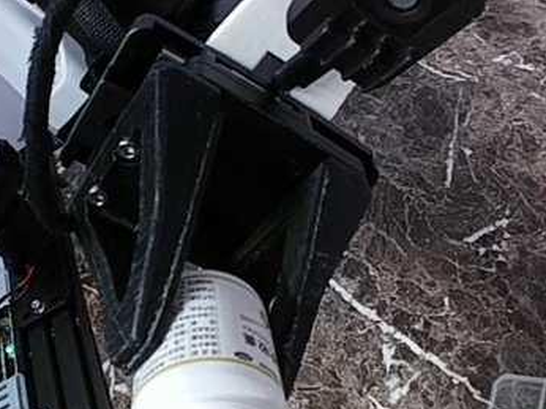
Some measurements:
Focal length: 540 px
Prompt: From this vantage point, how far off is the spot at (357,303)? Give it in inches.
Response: About 15.3 inches

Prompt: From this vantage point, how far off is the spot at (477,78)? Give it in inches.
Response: About 19.2 inches

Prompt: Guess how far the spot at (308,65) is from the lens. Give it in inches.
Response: About 6.3 inches

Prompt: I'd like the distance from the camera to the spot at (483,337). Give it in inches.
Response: About 13.4 inches

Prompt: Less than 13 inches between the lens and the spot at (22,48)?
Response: Yes

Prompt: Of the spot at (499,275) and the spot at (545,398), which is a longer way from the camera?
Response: The spot at (499,275)

